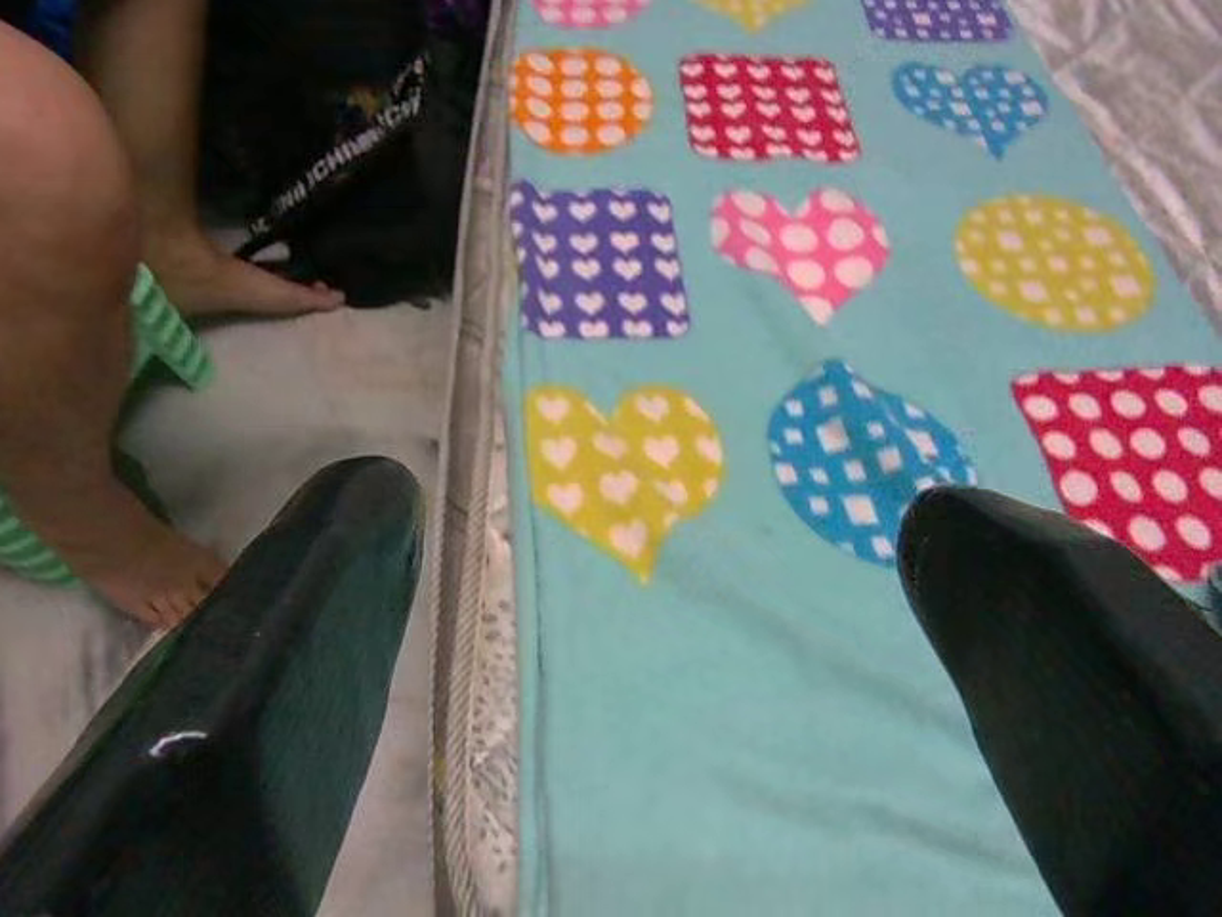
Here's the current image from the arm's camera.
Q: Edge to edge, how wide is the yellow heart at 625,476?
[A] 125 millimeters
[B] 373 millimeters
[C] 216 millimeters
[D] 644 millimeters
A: [A]
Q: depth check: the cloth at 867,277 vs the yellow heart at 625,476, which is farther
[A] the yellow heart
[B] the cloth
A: [B]
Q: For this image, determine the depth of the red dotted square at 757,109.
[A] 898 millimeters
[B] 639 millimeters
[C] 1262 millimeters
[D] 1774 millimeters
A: [B]
